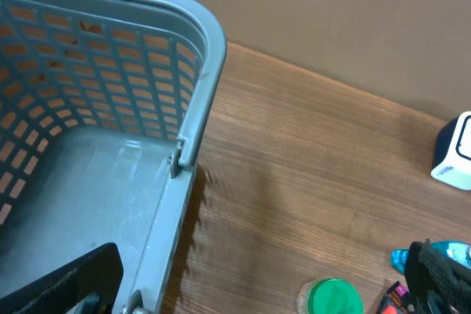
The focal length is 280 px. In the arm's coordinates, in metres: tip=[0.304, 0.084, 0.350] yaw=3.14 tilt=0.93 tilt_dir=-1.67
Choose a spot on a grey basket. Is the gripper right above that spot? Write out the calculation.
Grey basket: pixel (104, 65)
Going straight down, the gripper lands at: (231, 289)
Gap right in the image ≈ -0.170 m
Gap up in the image ≈ 0.235 m
Image right, in the arm's axes = (cos(yaw), sin(yaw)) = (cos(3.14), sin(3.14)) = (-1.000, 0.002)
Image up, in the arm's axes = (-sin(yaw), cos(yaw)) = (-0.002, -1.000)
Move = gap right × image right + gap up × image up = -0.170 × (-1.000, 0.002) + 0.235 × (-0.002, -1.000) = (0.170, -0.235) m
Target = tip + move = (0.304, 0.084) + (0.170, -0.235) = (0.474, -0.151) m
Length of the move = √(0.170² + (-0.235)²) = 0.290 m
Lined up (within 0.02 m)? 0.290 ≥ 0.02, so no
